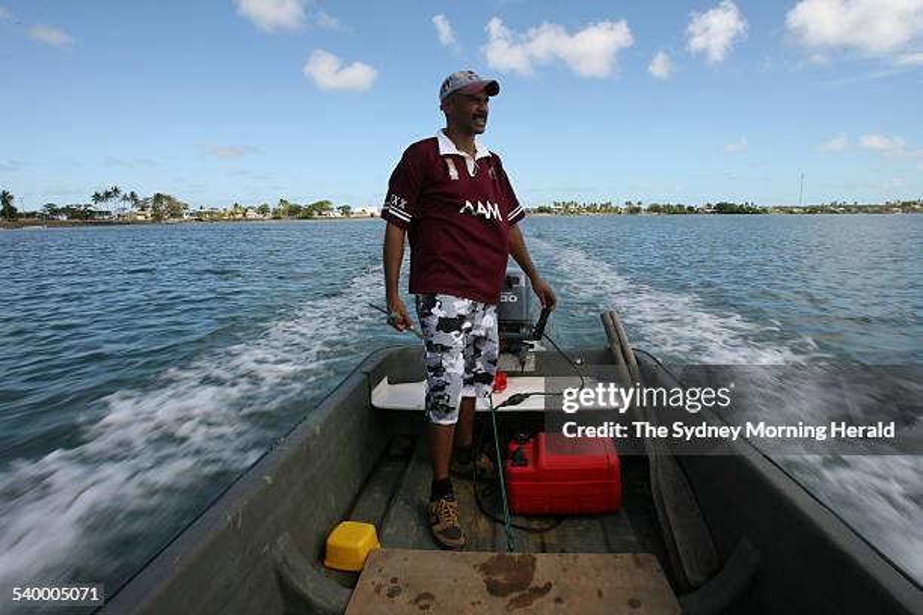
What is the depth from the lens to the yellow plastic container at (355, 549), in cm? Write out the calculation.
Edges: (325, 546), (380, 546)
Actual size across the line of sight ≈ 23.0 cm
Size in pixels = 380 − 325 = 55 px
Focal length ≈ 500 px
Depth = focal length × actual size ÷ size in pixels = 500 × 23.0 ÷ 55 = 209.1 cm
